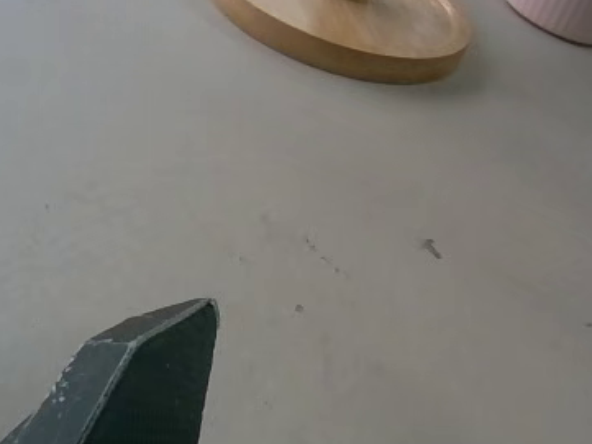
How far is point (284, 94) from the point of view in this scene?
0.26 meters

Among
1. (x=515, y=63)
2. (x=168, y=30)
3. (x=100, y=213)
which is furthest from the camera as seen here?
(x=515, y=63)

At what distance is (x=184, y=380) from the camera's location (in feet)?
0.29

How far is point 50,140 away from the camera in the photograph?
20.5 centimetres

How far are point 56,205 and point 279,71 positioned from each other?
0.391ft

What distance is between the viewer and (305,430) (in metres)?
0.14

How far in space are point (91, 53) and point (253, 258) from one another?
0.368 feet

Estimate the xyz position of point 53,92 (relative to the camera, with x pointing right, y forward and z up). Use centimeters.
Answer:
(-7.7, 22.4, 4.1)

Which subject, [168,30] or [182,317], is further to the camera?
[168,30]

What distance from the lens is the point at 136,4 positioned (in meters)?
0.29

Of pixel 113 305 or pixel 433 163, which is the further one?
pixel 433 163

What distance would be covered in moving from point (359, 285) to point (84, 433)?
0.13m

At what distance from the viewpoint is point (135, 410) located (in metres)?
0.07

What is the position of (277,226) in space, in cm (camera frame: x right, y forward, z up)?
(-0.5, 19.7, -0.2)

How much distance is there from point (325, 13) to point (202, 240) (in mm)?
154

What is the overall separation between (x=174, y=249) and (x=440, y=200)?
0.316 feet

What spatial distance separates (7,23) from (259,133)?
0.10 metres

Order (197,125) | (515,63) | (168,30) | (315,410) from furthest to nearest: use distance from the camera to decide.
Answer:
1. (515,63)
2. (168,30)
3. (197,125)
4. (315,410)

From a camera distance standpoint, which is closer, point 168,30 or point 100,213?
point 100,213

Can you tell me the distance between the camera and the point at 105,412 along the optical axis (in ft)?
0.22

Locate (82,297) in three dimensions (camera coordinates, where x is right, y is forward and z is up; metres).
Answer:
(-0.051, 0.162, -0.018)

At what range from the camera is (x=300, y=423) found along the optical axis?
0.15 meters

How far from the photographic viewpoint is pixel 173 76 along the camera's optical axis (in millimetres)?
249
